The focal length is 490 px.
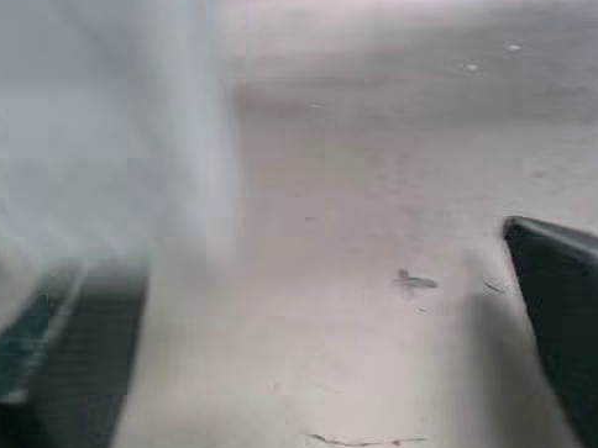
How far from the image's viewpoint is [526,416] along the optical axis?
0.285 ft

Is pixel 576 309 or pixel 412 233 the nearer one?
pixel 576 309

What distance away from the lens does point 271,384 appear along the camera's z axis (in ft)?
0.31

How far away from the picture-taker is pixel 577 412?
0.244 ft

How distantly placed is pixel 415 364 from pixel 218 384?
0.125 feet

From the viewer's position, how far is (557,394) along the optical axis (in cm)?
8.1

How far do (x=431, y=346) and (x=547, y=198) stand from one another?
56 millimetres

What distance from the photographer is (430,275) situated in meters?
0.11

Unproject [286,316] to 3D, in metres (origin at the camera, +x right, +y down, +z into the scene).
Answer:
(-0.003, 0.020, 0.103)

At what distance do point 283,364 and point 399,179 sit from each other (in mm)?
62

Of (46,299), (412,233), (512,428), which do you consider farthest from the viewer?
(412,233)

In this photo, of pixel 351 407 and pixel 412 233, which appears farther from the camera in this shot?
pixel 412 233

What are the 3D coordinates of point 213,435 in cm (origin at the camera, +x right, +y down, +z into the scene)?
(-1.5, 3.8, 8.6)

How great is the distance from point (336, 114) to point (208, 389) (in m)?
0.10

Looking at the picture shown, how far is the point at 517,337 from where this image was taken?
9.8cm

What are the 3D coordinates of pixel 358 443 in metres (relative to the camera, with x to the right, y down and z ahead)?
(0.010, 0.038, 0.086)

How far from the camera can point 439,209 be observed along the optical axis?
0.12 metres

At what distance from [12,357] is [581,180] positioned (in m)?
0.13

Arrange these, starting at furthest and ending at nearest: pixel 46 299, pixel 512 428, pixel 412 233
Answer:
pixel 412 233, pixel 512 428, pixel 46 299

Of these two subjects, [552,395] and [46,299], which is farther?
[552,395]

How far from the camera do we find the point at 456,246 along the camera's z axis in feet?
0.38

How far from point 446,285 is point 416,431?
34 mm

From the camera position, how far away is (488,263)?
0.11m
